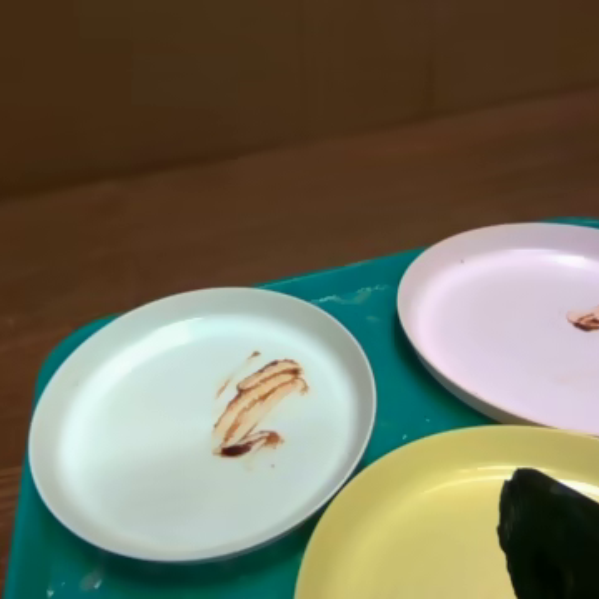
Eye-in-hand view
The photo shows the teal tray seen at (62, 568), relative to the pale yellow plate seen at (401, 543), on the left.
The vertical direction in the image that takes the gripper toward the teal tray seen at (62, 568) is down.
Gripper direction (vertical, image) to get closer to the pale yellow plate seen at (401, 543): down.
